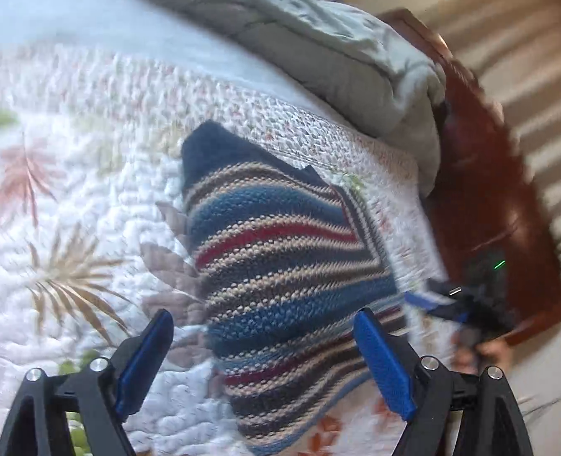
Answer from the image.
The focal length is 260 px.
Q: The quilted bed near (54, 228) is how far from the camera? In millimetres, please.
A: Roughly 147 mm.
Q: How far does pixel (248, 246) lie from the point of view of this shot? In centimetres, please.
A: It's 18.6 cm away.
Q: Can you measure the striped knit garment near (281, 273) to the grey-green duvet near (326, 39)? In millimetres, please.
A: My estimate is 604 mm.
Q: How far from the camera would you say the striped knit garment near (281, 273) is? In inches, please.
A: Its depth is about 7.3 in.
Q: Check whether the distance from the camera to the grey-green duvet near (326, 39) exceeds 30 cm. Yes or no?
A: yes
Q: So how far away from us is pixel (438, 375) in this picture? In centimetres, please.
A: Around 6.6 cm.
